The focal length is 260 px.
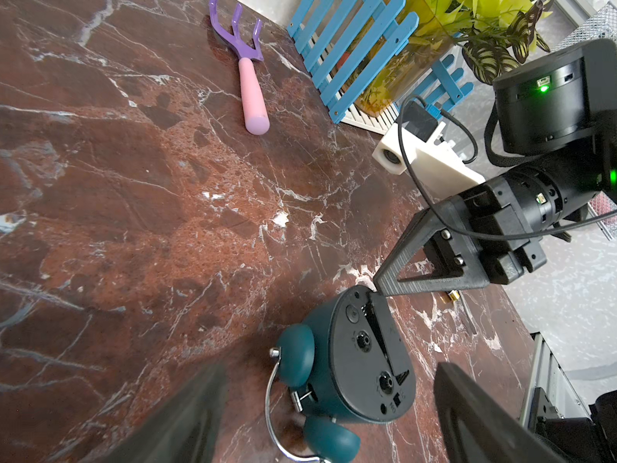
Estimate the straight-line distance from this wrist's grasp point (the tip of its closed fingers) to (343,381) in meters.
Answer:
0.068

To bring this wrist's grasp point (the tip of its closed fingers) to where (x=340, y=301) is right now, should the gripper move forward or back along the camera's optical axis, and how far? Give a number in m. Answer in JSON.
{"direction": "forward", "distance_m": 0.087}

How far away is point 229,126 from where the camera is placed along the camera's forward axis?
27.7cm

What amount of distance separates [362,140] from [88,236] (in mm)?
413

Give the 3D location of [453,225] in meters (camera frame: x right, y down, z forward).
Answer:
(0.106, -0.004, 0.181)

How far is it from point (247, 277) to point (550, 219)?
0.240 m

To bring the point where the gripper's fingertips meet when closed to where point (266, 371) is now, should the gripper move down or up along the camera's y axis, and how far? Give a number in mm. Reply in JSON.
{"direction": "down", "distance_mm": 42}

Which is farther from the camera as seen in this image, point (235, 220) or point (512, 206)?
point (235, 220)

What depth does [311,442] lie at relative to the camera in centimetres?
15.4

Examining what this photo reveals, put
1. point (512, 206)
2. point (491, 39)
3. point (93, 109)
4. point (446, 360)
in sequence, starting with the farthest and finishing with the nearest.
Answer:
point (491, 39), point (446, 360), point (93, 109), point (512, 206)

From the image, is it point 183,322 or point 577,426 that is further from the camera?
point 577,426

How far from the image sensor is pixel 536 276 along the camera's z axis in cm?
58.4

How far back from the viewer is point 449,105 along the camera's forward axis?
54.9cm

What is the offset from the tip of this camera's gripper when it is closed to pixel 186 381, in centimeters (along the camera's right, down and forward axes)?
(-7.8, 3.2, 6.2)

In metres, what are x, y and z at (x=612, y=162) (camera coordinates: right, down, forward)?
(0.224, -0.048, 0.173)

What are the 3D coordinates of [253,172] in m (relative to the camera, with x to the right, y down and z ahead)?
(-0.054, -0.056, 0.267)

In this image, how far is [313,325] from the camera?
0.180 metres

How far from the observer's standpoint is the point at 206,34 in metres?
0.326

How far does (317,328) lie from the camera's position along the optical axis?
6.86 inches

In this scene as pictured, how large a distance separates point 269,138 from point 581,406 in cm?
83.2

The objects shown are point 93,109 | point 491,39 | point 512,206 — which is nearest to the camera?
point 512,206

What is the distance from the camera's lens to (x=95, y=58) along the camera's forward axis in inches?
8.70

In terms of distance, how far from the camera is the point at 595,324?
1.699 ft

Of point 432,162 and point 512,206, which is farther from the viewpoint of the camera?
point 432,162

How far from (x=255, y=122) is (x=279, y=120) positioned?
6.6 cm

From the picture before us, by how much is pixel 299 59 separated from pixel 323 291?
0.396 metres

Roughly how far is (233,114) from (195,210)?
0.427 ft
